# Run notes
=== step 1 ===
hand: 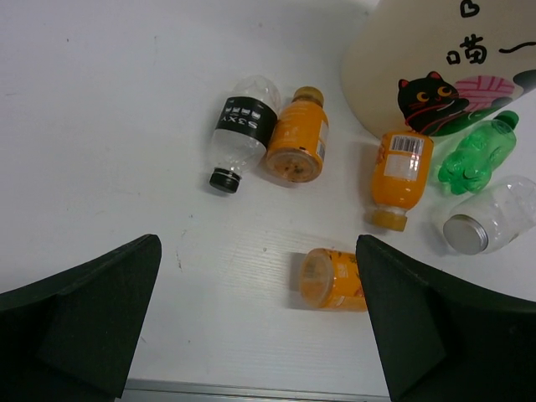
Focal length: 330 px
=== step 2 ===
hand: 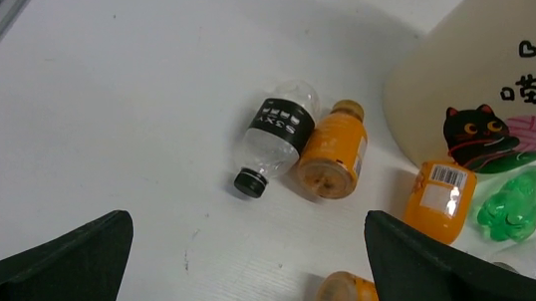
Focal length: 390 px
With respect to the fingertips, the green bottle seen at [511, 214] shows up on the right side of the frame.
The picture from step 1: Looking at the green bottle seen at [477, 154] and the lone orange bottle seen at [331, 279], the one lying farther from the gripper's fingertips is the green bottle.
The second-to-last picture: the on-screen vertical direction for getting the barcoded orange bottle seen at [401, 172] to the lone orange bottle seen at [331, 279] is down
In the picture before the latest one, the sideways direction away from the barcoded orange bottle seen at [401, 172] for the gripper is left.
